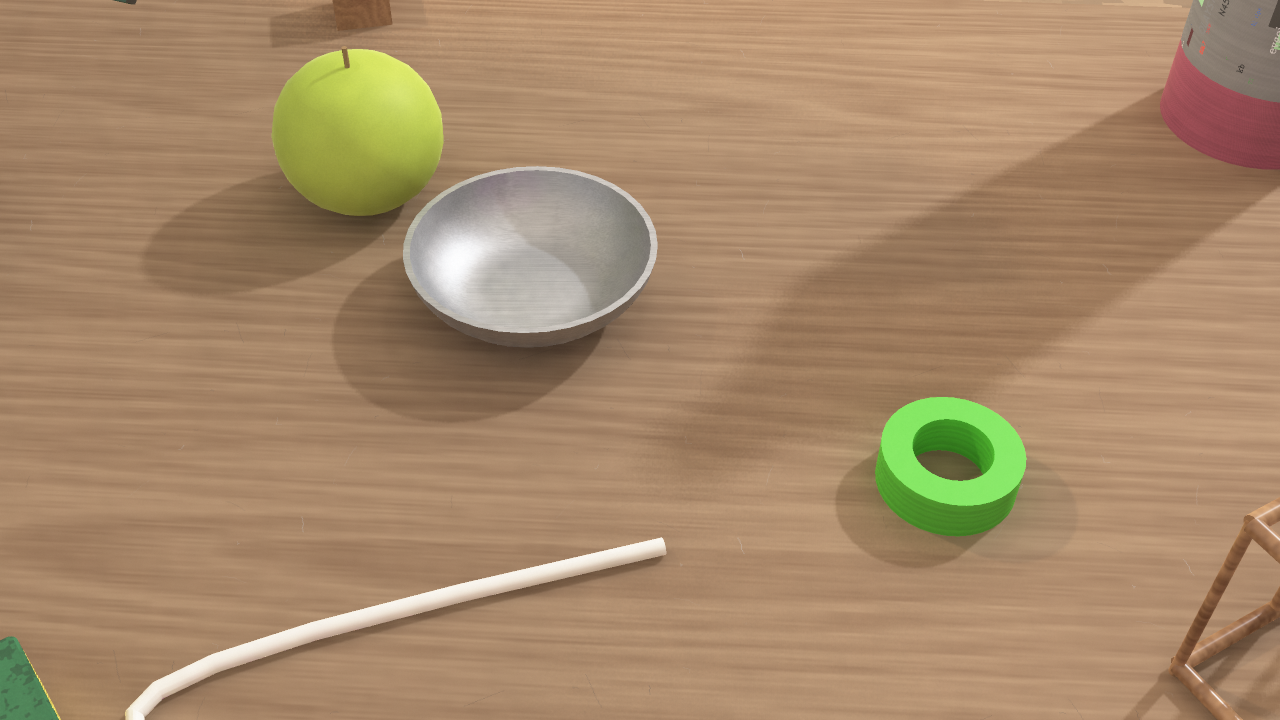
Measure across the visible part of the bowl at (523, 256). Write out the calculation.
True size ≈ 11.1 cm
Edges: (404, 264), (656, 249)
Apparent size = √((656 - 404)² + (264 - 249)²) = 252 px
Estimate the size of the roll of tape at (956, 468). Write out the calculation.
True size ≈ 5.4 cm
Edges: (880, 445), (1018, 487)
Apparent size = √((1018 - 880)² + (487 - 445)²) = 144 px
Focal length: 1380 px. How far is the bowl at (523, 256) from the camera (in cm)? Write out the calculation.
Depth = focal length · true size / apparent size = 1380 · 11.1 / 252 = 60.8 cm
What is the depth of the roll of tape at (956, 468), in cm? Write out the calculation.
Depth = focal length · true size / apparent size = 1380 · 5.4 / 144 = 51.8 cm
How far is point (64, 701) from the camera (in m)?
0.482
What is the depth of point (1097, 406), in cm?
58.4
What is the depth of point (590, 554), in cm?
52.1
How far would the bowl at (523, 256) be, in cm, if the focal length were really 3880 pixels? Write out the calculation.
Depth = focal length · true size / apparent size = 3880 · 11.1 / 252 = 170.9 cm
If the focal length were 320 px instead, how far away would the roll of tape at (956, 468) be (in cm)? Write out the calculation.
Depth = focal length · true size / apparent size = 320 · 5.4 / 144 = 12.0 cm
